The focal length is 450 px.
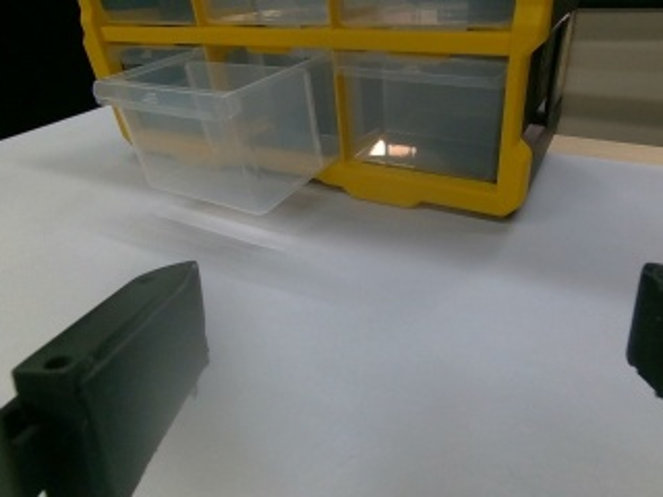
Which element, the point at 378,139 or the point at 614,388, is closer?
the point at 614,388

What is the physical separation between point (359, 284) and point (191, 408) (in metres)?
0.11

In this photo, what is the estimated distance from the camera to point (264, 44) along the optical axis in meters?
0.33

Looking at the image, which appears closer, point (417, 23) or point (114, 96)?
point (417, 23)

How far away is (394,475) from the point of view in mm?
167

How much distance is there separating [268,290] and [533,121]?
211 mm

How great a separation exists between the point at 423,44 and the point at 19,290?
0.29 meters

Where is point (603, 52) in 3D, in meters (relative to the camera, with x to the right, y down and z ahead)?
(0.554, -0.399, 0.862)

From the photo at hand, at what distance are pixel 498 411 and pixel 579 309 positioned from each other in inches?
3.21

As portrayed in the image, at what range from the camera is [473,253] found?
10.88 inches

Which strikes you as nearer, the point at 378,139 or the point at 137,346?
the point at 137,346

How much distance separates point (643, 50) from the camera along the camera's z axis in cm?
81.7

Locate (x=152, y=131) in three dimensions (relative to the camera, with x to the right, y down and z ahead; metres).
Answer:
(-0.117, -0.077, 0.309)

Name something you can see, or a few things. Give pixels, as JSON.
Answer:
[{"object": "clear drawer", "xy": [216, 125]}]

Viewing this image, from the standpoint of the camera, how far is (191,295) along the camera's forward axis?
8.8cm

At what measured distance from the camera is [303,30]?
308mm

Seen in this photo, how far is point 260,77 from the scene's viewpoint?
1.118 ft

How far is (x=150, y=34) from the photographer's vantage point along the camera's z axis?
1.269ft
